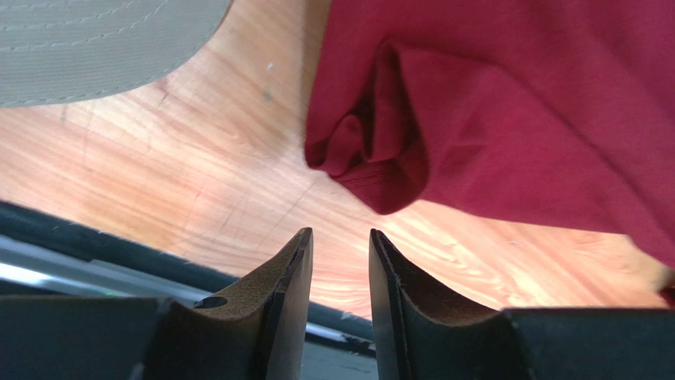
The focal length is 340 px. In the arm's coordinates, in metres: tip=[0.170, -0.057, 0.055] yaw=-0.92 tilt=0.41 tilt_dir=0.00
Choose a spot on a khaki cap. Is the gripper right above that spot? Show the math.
Khaki cap: pixel (95, 39)
Spot straight below the gripper: (317, 179)
Offset right in the image ≈ -0.076 m
Offset up in the image ≈ 0.079 m
Image right, in the arm's axes = (cos(yaw), sin(yaw)) = (cos(-0.92), sin(-0.92)) = (0.606, -0.796)
Image up, in the arm's axes = (-sin(yaw), cos(yaw)) = (0.796, 0.606)
Move = offset right * image right + offset up * image up = -0.076 * (0.606, -0.796) + 0.079 * (0.796, 0.606) = (0.017, 0.108) m
New position = tip + move = (0.170, -0.057) + (0.017, 0.108) = (0.187, 0.051) m
Distance to move = sqrt(0.017^2 + 0.108^2) = 0.109 m
Lined up (within 0.02 m)? 0.109 >= 0.02, so no
